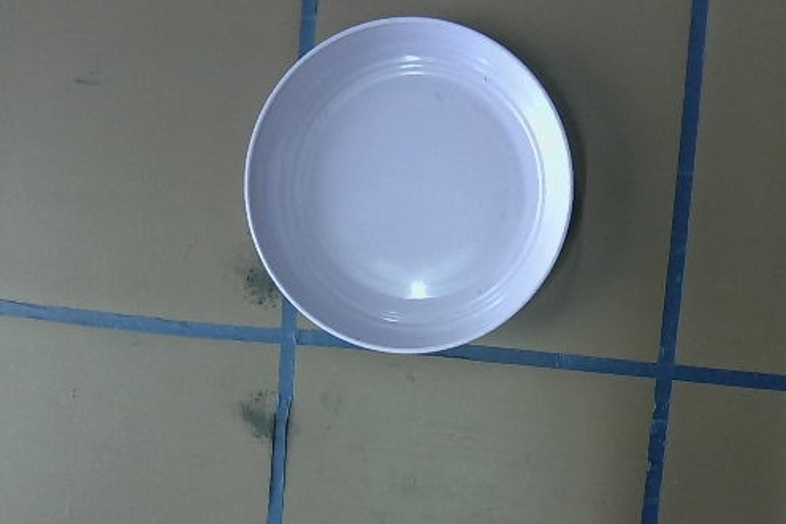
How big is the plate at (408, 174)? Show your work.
Actual span ≈ 19.7 cm
Edge pixels: (408, 18), (408, 352)
Apparent span = 352 - 18 = 334 px
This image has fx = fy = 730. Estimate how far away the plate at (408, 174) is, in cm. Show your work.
Depth = focal length · actual span / apparent span = 730 · 19.7 / 334 = 43.1 cm
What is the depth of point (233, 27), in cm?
46.4
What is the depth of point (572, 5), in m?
0.442
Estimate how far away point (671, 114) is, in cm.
44.0
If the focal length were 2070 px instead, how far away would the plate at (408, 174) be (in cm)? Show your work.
Depth = focal length · actual span / apparent span = 2070 · 19.7 / 334 = 122.1 cm
